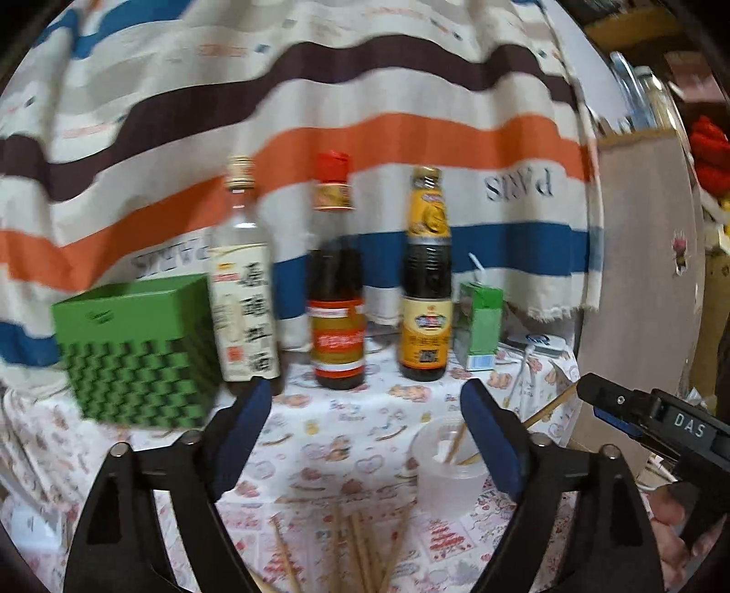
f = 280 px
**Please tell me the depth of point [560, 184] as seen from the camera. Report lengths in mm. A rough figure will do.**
256 mm

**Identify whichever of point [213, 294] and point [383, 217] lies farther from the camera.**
Point [383, 217]

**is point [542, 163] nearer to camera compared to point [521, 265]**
Yep

